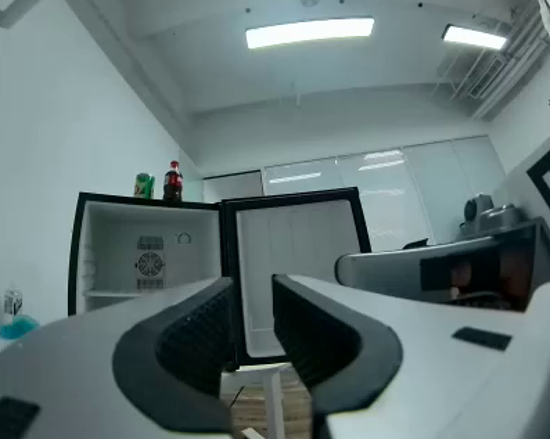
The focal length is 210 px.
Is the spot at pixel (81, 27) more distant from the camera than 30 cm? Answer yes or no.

yes

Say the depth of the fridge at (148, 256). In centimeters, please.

64.5 cm

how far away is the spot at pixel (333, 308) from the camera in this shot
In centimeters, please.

8.0 cm

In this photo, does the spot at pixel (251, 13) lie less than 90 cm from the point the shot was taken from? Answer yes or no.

no

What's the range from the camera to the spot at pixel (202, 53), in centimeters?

178.3 cm

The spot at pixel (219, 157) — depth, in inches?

109.1 in

